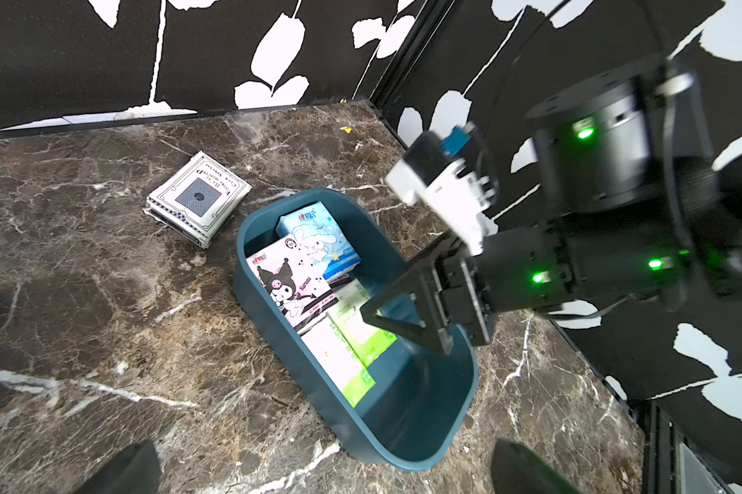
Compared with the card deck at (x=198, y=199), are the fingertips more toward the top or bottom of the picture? bottom
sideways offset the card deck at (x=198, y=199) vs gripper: 0.132 m to the left
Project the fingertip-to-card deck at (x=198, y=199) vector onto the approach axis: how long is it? approximately 0.265 m
